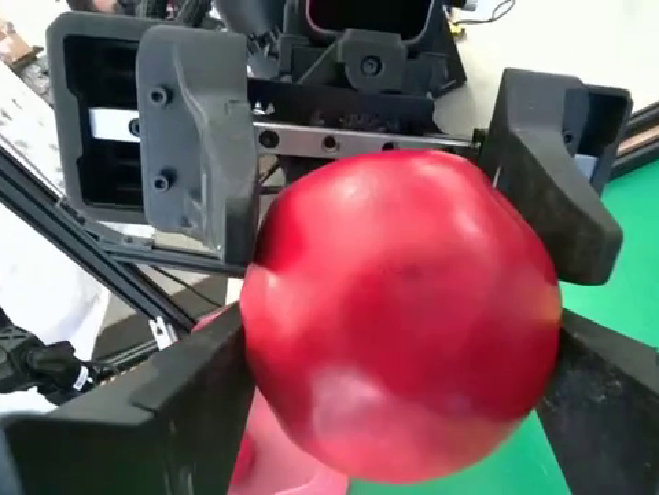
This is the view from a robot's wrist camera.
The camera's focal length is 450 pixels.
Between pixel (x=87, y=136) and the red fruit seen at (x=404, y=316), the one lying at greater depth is pixel (x=87, y=136).
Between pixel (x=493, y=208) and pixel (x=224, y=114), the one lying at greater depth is pixel (x=224, y=114).
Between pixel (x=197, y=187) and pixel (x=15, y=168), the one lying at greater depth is pixel (x=15, y=168).
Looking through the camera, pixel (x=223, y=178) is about 3.5 inches away.
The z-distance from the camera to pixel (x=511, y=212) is 3.5 inches.
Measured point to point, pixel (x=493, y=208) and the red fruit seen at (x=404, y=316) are 1.1 inches apart.
